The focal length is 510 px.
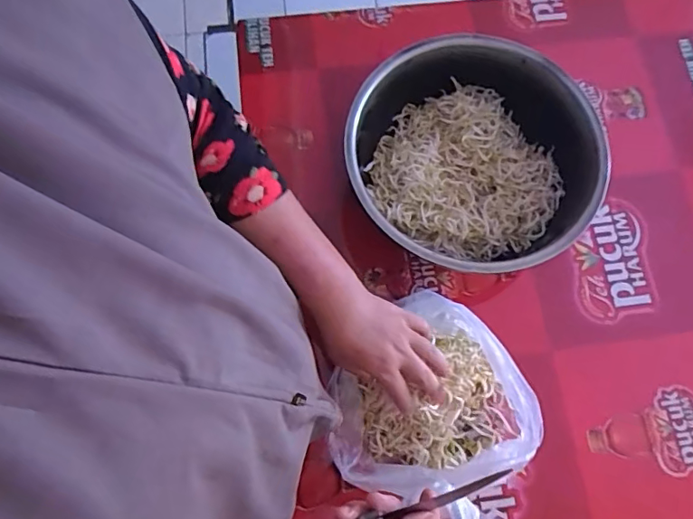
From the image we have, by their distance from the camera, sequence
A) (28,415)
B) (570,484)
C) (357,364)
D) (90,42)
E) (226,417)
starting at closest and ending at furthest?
1. (28,415)
2. (90,42)
3. (226,417)
4. (357,364)
5. (570,484)

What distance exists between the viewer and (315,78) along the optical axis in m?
0.735

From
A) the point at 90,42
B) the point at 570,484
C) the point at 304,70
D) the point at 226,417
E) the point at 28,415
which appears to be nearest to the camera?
the point at 28,415

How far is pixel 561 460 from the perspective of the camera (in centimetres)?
59.7

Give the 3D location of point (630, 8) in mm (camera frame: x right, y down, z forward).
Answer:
(429, -379, 771)

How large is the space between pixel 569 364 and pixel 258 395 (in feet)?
1.457

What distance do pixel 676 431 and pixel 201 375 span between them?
597 mm

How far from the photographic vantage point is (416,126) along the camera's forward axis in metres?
0.674

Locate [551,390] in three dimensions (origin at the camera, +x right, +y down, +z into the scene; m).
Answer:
(0.248, 0.158, 0.619)

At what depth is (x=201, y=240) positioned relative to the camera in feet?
0.915

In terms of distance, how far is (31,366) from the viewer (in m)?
0.188

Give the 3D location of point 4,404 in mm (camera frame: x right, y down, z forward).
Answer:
(-121, 51, 181)

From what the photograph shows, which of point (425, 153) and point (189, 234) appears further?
point (425, 153)

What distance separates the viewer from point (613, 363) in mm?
627

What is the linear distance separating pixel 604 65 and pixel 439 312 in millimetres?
472

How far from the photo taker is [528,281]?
0.662 m

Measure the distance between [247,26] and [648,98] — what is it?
58.5 centimetres

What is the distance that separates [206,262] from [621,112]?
26.51 inches

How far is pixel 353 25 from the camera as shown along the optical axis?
2.478 ft

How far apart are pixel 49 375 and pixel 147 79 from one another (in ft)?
0.568

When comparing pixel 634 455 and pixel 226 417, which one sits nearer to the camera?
pixel 226 417

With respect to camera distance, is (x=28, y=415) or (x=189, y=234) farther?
(x=189, y=234)

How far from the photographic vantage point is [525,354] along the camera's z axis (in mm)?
635
